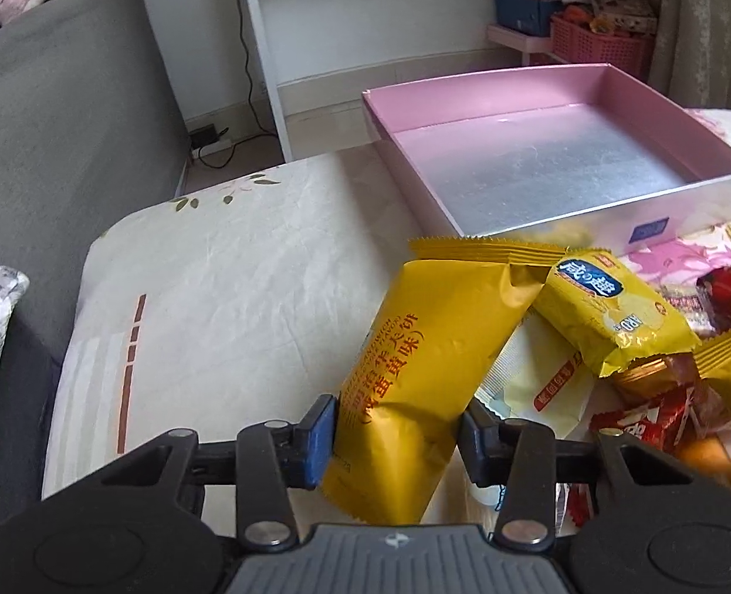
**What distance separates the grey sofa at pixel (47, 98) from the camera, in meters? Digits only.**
0.360

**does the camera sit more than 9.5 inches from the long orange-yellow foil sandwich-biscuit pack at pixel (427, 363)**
no

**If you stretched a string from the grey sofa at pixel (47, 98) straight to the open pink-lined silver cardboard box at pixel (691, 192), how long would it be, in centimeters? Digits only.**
60.3

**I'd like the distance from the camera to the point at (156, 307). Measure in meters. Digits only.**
0.251

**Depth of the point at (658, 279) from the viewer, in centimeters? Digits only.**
21.5

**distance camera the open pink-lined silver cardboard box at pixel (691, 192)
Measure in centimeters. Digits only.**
20.1

